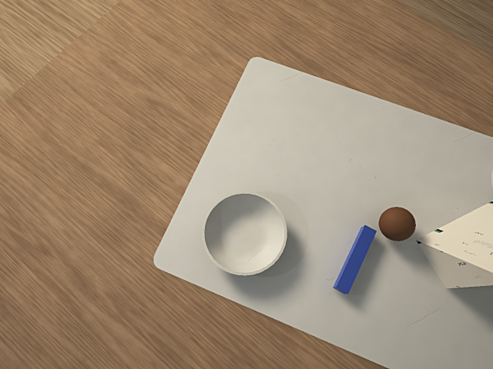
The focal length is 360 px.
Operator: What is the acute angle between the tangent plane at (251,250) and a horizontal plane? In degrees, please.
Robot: 2
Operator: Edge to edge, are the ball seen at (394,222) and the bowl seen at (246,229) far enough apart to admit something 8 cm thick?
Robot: Yep
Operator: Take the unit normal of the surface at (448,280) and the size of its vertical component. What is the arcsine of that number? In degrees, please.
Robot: 0
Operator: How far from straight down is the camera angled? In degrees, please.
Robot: 18
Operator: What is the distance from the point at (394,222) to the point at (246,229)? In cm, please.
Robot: 17
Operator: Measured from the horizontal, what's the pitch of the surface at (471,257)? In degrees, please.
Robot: 62
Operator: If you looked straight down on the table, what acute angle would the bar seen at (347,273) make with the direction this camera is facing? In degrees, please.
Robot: 29
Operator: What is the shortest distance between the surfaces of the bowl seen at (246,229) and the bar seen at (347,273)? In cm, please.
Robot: 7
